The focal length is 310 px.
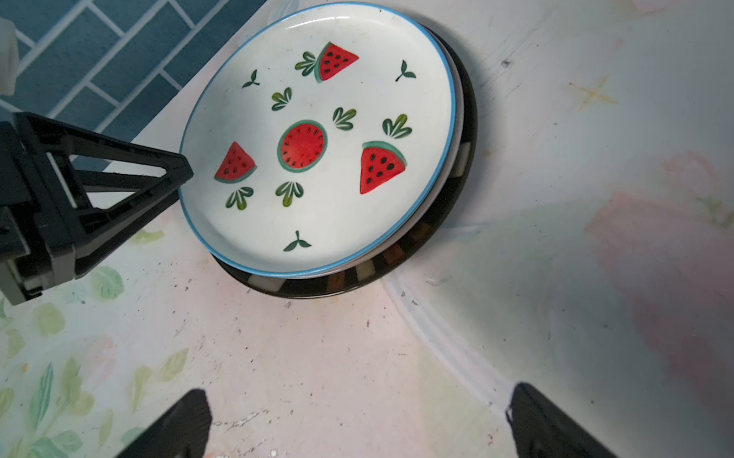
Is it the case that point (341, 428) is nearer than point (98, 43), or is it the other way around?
point (341, 428)

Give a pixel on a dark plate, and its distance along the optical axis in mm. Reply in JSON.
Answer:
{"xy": [426, 231], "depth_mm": 187}

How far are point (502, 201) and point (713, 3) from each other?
184 millimetres

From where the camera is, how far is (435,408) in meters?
0.180

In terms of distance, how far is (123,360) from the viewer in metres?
0.251

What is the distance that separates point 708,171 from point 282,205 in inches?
10.09

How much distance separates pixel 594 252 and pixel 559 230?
0.020m

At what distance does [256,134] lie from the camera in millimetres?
243

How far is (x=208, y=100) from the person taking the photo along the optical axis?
255mm

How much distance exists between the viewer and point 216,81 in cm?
25.8

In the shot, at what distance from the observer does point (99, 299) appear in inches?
11.02

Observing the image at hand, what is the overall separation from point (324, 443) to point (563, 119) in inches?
9.87

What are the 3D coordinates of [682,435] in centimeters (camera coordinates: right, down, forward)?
(14.8, 9.1, 15.0)

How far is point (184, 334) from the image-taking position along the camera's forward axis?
0.242 meters

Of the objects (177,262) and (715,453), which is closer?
(715,453)

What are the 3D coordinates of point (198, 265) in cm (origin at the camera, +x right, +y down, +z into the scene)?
(-14.5, 3.0, 26.0)

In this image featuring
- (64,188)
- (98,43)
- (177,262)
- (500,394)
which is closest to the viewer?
(64,188)

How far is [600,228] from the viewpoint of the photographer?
0.186 meters
